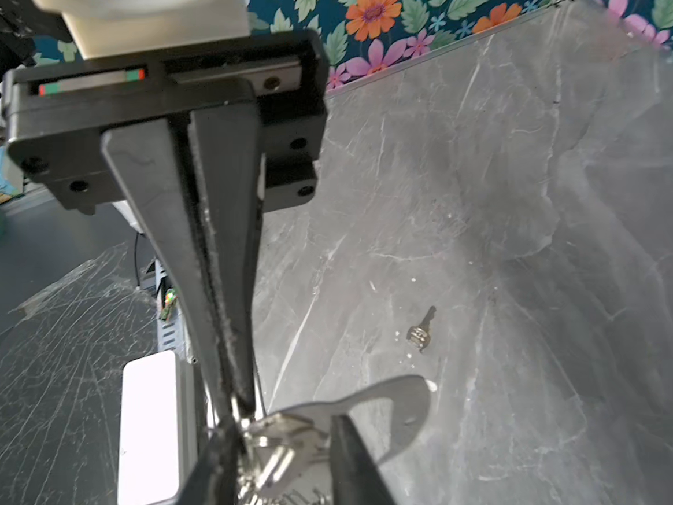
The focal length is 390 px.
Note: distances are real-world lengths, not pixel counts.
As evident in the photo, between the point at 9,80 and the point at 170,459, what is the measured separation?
394 mm

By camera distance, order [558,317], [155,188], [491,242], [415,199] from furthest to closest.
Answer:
1. [415,199]
2. [491,242]
3. [558,317]
4. [155,188]

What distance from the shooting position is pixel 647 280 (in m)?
0.492

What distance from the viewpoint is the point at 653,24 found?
0.669 metres

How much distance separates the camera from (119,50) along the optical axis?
112mm

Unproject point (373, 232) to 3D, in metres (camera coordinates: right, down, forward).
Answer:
(0.050, -0.028, 0.561)

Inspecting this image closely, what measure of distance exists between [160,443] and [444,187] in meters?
0.471

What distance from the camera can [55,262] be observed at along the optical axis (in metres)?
0.602

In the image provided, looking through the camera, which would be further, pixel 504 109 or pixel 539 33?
pixel 539 33

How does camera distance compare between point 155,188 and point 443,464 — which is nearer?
point 155,188

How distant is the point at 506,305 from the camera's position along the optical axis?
0.496 m

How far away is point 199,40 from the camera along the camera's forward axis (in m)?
0.115

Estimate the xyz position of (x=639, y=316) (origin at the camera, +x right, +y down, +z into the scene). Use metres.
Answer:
(0.319, 0.060, 0.475)

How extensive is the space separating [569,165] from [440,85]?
0.231 metres

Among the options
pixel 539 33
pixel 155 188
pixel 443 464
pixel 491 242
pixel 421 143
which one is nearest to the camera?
pixel 155 188

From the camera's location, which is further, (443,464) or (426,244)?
(426,244)

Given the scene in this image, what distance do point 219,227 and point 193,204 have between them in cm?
1.1

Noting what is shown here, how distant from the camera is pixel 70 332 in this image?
53.9 centimetres

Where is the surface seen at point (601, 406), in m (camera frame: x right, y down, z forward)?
(0.256, 0.139, 0.441)

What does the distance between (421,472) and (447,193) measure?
0.330 m

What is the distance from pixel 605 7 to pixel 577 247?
47.8 cm

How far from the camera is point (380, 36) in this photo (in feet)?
2.404

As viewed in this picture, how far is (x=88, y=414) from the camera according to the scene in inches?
19.01
